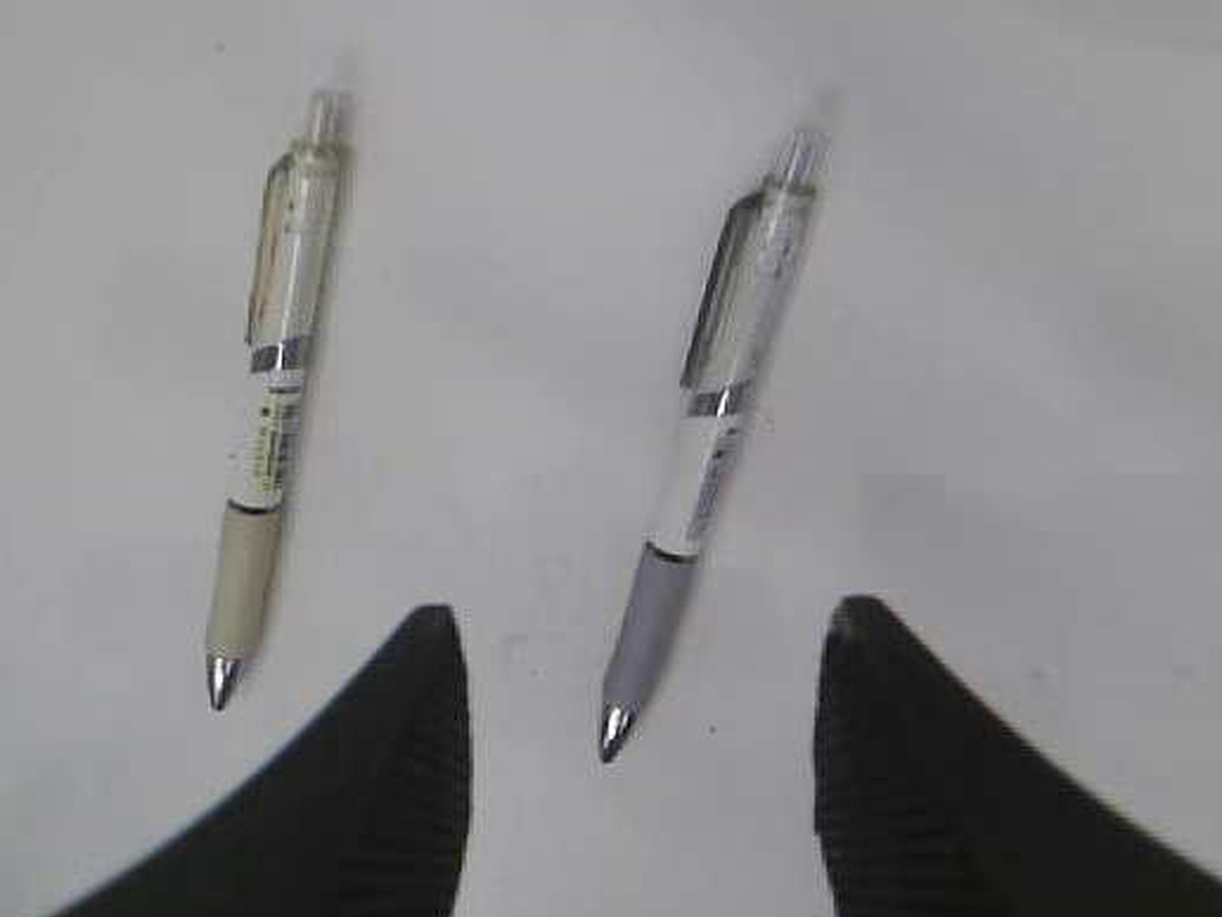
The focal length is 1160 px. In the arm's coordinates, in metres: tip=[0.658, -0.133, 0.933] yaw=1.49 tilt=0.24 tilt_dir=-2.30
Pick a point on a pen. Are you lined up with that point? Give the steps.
Pen: pixel (754, 252)
Going straight down, the gripper lands at: (741, 348)
Error right in the image ≈ 0.002 m
Error up in the image ≈ 0.020 m
Image right, in the arm's axes = (cos(yaw), sin(yaw)) = (cos(1.49), sin(1.49)) = (0.081, 0.997)
Image up, in the arm's axes = (-sin(yaw), cos(yaw)) = (-0.997, 0.081)
Move = error right · image right + error up · image up = 0.002 · (0.081, 0.997) + 0.020 · (-0.997, 0.081) = (-0.020, 0.004) m
Target = tip + move = (0.658, -0.133) + (-0.020, 0.004) = (0.638, -0.129) m
Distance to move = √((-0.020)² + 0.004²) = 0.02040 m
Lined up (within 0.02 m)? 0.02040 ≥ 0.02, so no
